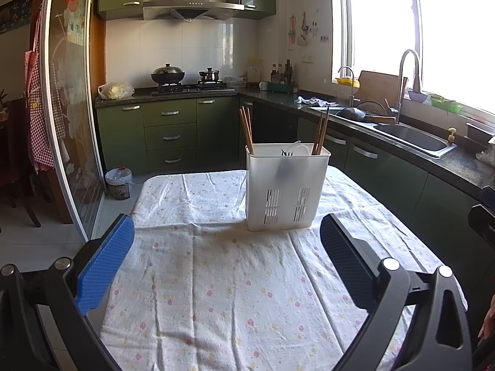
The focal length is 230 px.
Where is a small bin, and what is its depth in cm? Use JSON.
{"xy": [284, 186], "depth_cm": 37.5}
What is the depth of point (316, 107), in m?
1.265
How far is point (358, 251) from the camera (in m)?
0.074
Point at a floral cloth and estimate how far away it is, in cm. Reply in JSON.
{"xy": [209, 298], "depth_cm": 27.3}
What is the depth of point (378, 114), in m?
1.099
